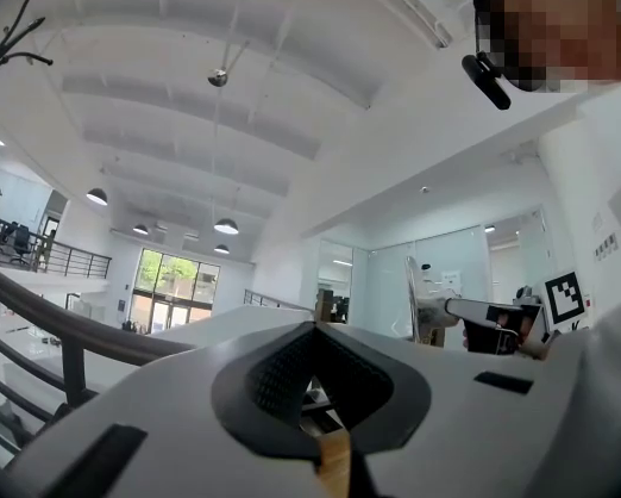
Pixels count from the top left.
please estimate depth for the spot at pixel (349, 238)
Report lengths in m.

about 4.24m

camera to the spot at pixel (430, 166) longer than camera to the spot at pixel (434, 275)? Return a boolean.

false

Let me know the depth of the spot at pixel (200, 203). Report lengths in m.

about 4.80m

